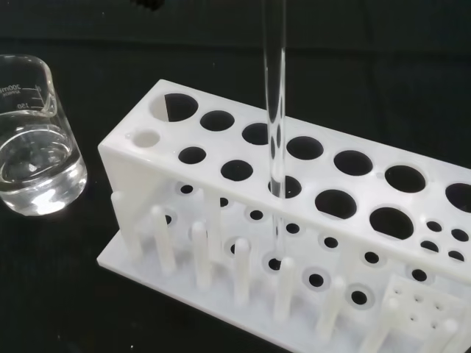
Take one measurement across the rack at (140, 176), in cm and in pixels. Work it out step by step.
Real size ≈ 13.2 cm
Opposite edges: (258, 336), (319, 126)
Size in the image = √((319 - 258)² + (336 - 126)²) = 219 px
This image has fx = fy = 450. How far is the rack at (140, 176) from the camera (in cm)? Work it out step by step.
Depth = focal length · real size / size in the image = 450 · 13.2 / 219 = 27.1 cm
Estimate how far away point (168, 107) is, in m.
0.299
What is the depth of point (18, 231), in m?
0.327
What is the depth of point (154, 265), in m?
0.300
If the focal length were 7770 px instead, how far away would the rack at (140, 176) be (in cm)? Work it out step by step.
Depth = focal length · real size / size in the image = 7770 · 13.2 / 219 = 468.3 cm
